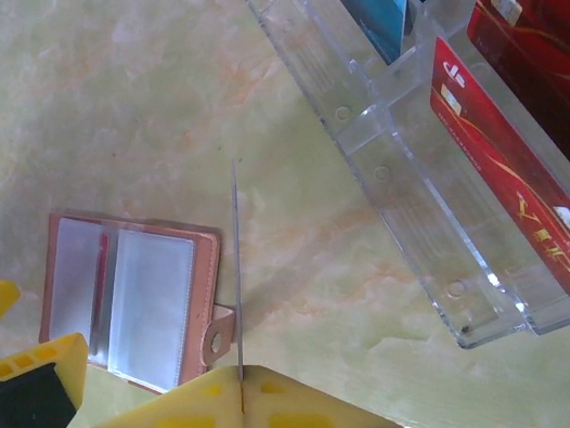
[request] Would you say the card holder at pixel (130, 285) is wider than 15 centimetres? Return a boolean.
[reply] False
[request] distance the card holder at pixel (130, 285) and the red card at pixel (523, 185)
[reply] 22.6 centimetres
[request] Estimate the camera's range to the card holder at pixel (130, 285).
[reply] 28.0 centimetres
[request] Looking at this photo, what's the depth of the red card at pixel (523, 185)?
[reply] 12.5 centimetres
